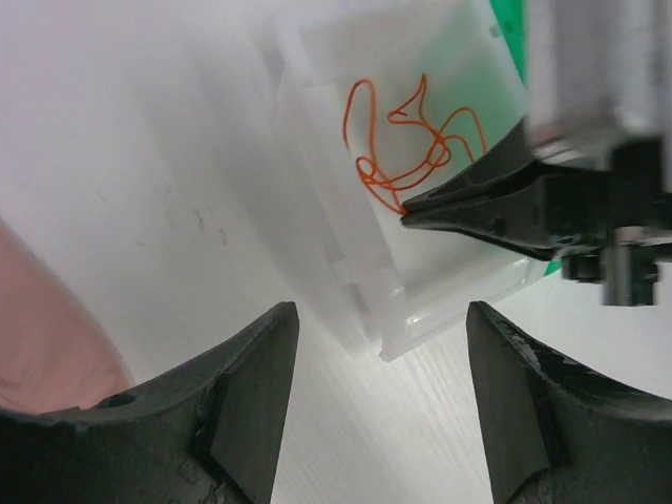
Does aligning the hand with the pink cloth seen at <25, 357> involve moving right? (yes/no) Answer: no
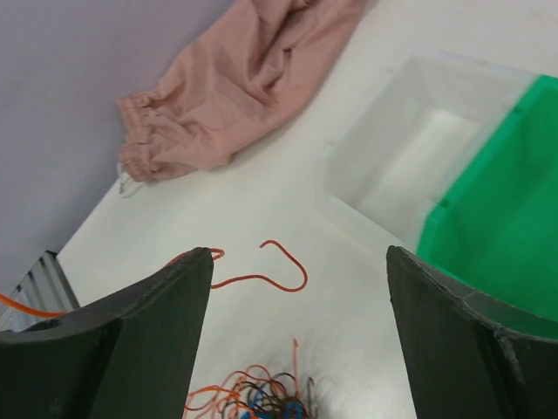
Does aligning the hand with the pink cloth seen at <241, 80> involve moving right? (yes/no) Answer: no
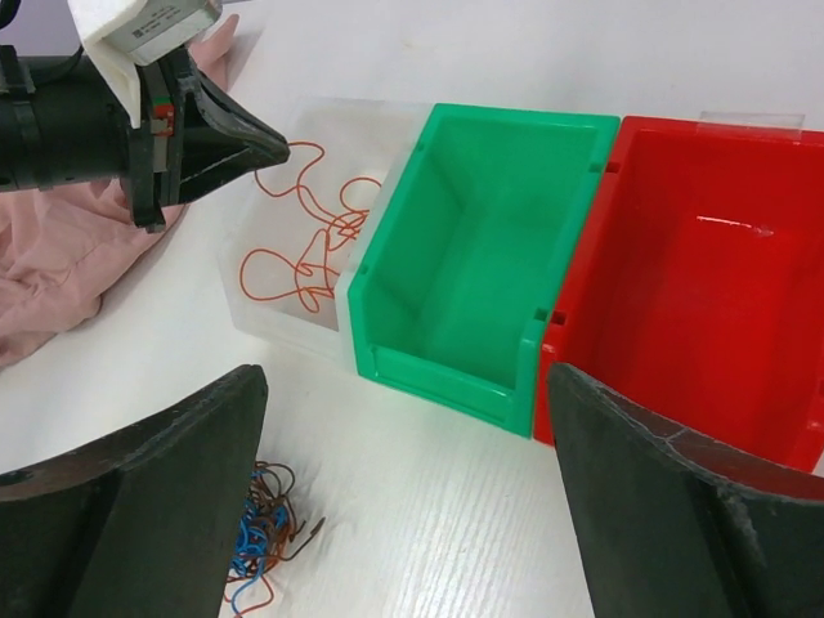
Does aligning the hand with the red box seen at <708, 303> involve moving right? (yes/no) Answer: yes
